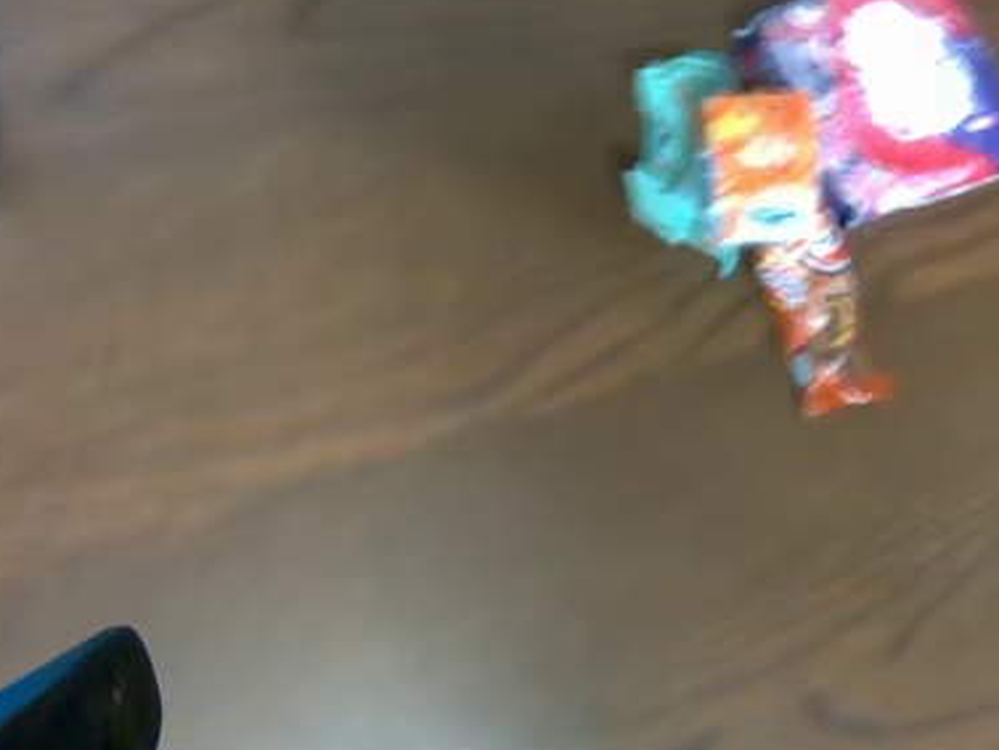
* **the orange pack at (761, 125) measured width:** 0.054m.
* **viewer distance to the orange pack at (761, 125):** 0.430m.
* **viewer distance to the pale green packet:** 0.459m.
